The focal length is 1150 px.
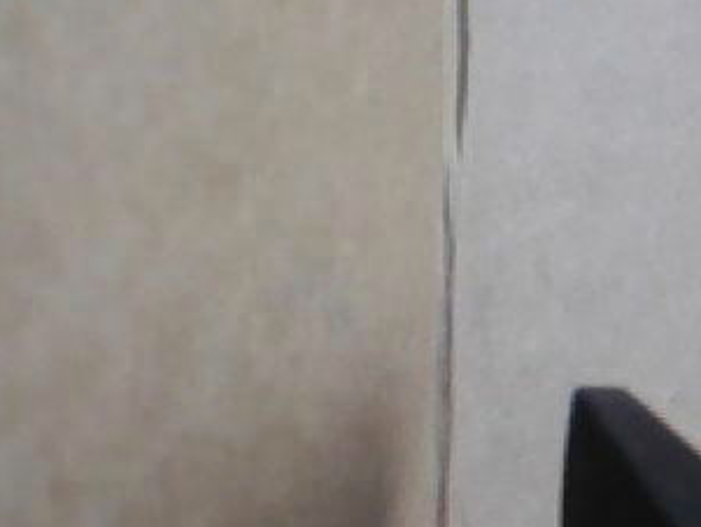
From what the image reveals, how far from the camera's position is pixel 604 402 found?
0.11 m

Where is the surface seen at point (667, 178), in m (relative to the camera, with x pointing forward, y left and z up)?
(0.167, -0.046, 0.012)

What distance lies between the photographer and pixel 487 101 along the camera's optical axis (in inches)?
5.85

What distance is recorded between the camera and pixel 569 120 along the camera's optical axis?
6.14 inches

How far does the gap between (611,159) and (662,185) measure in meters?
0.01

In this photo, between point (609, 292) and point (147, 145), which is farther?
point (609, 292)

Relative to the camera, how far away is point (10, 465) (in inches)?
2.52

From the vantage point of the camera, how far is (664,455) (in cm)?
10.2

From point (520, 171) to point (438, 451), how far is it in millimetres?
39

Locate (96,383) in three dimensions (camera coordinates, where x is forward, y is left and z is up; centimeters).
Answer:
(7.0, 1.5, -0.7)

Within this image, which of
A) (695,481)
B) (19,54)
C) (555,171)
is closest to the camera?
(19,54)

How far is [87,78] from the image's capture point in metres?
0.07

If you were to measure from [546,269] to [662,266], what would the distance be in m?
0.02

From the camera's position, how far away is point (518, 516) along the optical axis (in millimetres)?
169

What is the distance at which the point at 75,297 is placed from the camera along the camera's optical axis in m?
0.07

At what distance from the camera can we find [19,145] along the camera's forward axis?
6.3cm

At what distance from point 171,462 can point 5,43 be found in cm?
3.1

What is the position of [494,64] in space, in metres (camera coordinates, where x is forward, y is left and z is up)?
(0.148, -0.019, 0.026)

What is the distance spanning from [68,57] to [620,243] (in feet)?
0.38

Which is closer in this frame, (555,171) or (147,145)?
(147,145)

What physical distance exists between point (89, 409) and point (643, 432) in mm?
56

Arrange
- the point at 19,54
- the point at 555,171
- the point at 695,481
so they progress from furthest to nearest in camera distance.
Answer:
the point at 555,171 > the point at 695,481 > the point at 19,54
